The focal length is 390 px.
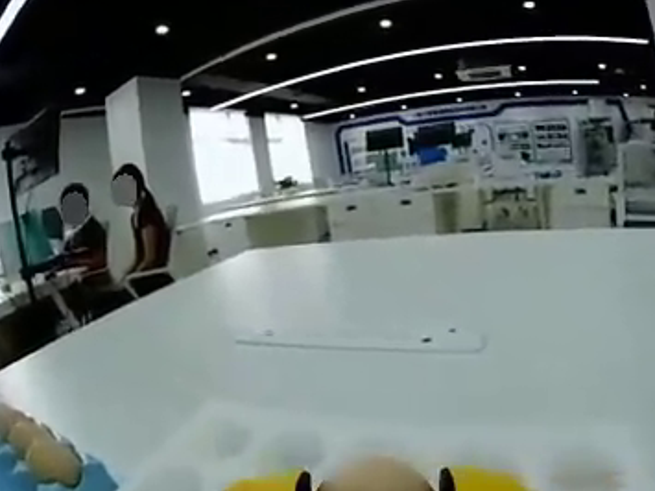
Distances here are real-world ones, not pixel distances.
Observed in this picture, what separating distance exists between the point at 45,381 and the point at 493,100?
637.6 centimetres

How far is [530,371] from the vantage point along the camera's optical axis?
28.4 cm

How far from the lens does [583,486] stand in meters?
0.127

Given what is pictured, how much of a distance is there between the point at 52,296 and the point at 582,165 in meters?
3.758

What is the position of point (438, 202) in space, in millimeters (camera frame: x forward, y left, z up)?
(2571, -746, 304)

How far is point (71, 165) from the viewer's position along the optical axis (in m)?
4.126

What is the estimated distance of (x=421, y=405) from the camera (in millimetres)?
275

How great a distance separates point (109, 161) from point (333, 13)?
335.1 centimetres

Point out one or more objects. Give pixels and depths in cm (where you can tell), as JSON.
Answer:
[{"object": "clear tray", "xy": [591, 479]}, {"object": "flat white strip", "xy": [360, 336], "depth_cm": 42.4}]

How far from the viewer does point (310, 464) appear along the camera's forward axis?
0.191 metres

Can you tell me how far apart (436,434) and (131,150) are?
4553 mm

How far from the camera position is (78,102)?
3.935 metres

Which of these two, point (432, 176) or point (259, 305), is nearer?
point (259, 305)

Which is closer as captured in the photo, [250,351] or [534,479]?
[534,479]

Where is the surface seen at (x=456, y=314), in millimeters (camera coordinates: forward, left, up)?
(439, -153, -81)

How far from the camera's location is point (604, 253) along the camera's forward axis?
567mm

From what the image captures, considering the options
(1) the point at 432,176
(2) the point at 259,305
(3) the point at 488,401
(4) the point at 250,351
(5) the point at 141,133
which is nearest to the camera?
(3) the point at 488,401

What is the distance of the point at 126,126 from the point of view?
3914 millimetres
